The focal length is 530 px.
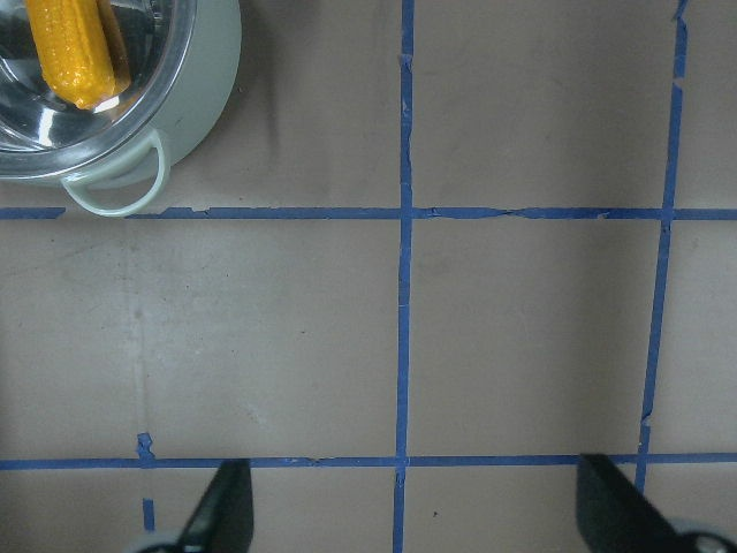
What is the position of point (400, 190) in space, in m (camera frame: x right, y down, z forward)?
(0.022, -0.072, 0.467)

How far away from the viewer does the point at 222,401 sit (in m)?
0.496

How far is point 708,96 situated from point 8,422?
2.288ft

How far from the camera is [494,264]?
480 mm

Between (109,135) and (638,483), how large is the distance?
548 millimetres

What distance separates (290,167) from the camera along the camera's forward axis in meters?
0.462

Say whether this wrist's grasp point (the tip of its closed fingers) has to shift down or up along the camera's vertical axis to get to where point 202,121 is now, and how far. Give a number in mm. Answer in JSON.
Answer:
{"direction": "up", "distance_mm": 172}

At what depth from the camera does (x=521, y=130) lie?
461mm

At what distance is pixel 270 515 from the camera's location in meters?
0.516

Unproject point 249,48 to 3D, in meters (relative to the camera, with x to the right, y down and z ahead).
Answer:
(-0.105, -0.187, 0.444)

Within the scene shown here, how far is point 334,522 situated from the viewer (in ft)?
1.702

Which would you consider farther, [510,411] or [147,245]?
[510,411]

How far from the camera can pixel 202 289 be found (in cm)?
47.8

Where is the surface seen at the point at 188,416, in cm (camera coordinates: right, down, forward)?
(-17.5, 13.4, 49.7)

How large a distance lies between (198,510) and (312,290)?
0.364 m

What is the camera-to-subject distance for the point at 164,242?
18.50 inches

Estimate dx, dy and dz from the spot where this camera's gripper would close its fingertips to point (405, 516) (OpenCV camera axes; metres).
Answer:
(0.019, 0.178, 0.360)

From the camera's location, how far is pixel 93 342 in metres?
0.483

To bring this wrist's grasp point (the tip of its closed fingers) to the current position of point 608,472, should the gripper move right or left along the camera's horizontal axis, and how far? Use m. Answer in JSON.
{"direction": "right", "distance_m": 0.047}

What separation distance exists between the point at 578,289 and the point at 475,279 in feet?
0.315

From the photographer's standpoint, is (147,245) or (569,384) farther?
(569,384)

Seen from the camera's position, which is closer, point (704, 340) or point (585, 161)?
point (585, 161)

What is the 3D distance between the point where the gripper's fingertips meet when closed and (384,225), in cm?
32.9

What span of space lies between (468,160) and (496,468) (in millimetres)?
293

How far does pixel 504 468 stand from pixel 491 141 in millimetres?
308
